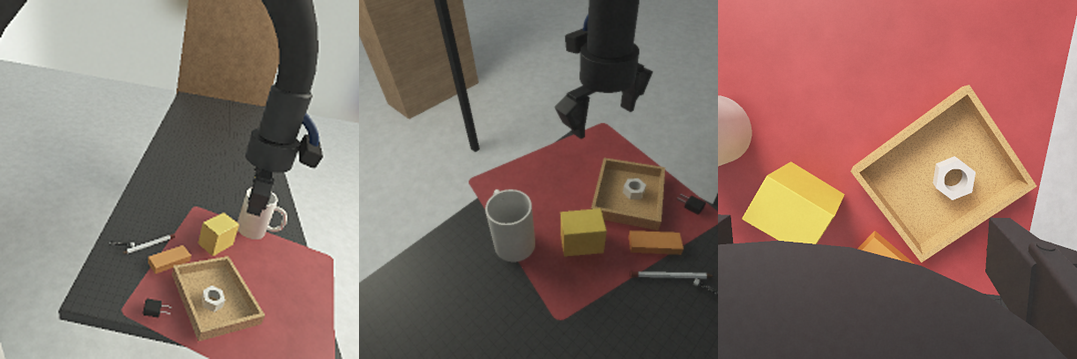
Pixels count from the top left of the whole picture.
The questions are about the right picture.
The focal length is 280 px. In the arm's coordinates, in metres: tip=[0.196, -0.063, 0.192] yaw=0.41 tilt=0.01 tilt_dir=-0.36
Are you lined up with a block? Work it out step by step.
Block: at (793, 206)
Spot straight below the gripper: (875, 158)
Gap right in the image ≈ -0.073 m
Gap up in the image ≈ -0.038 m
Image right, in the arm's axes = (cos(yaw), sin(yaw)) = (cos(0.41), sin(0.41)) = (0.917, 0.399)
Image up, in the arm's axes = (-sin(yaw), cos(yaw)) = (-0.399, 0.917)
Move = gap right · image right + gap up · image up = -0.073 · (0.917, 0.399) + (-0.038) · (-0.399, 0.917) = (-0.052, -0.064) m
Target = tip + move = (0.196, -0.063) + (-0.052, -0.064) = (0.144, -0.127) m
Length of the move = √((-0.052)² + (-0.064)²) = 0.082 m
Lined up (within 0.02 m)? 0.082 ≥ 0.02, so no
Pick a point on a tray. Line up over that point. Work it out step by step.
Tray: at (915, 171)
Spot straight below the gripper: (875, 158)
Gap right in the image ≈ 0.044 m
Gap up in the image ≈ -0.019 m
Image right, in the arm's axes = (cos(yaw), sin(yaw)) = (cos(0.41), sin(0.41)) = (0.917, 0.399)
Image up, in the arm's axes = (-sin(yaw), cos(yaw)) = (-0.399, 0.917)
Move = gap right · image right + gap up · image up = 0.044 · (0.917, 0.399) + (-0.019) · (-0.399, 0.917) = (0.048, 0.000) m
Target = tip + move = (0.196, -0.063) + (0.048, 0.000) = (0.244, -0.063) m
Length of the move = √(0.048² + 0.000²) = 0.048 m
Lined up already (within 0.02 m)? 0.048 ≥ 0.02, so no
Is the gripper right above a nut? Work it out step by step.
Nut: at (959, 187)
Spot straight below the gripper: (875, 158)
Gap right in the image ≈ 0.091 m
Gap up in the image ≈ -0.034 m
Image right, in the arm's axes = (cos(yaw), sin(yaw)) = (cos(0.41), sin(0.41)) = (0.917, 0.399)
Image up, in the arm's axes = (-sin(yaw), cos(yaw)) = (-0.399, 0.917)
Move = gap right · image right + gap up · image up = 0.091 · (0.917, 0.399) + (-0.034) · (-0.399, 0.917) = (0.097, 0.005) m
Target = tip + move = (0.196, -0.063) + (0.097, 0.005) = (0.293, -0.058) m
Length of the move = √(0.097² + 0.005²) = 0.097 m
Lined up (within 0.02 m)? 0.097 ≥ 0.02, so no
